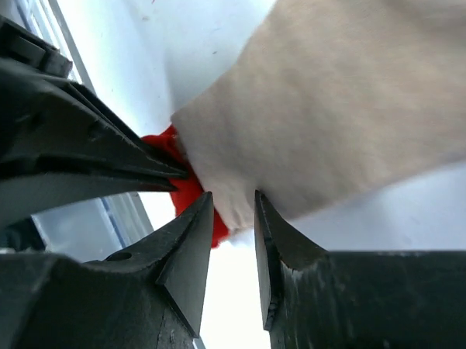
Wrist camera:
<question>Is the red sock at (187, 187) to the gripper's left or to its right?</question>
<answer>Left</answer>
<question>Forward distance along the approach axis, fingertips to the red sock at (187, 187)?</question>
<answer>2.5 centimeters</answer>
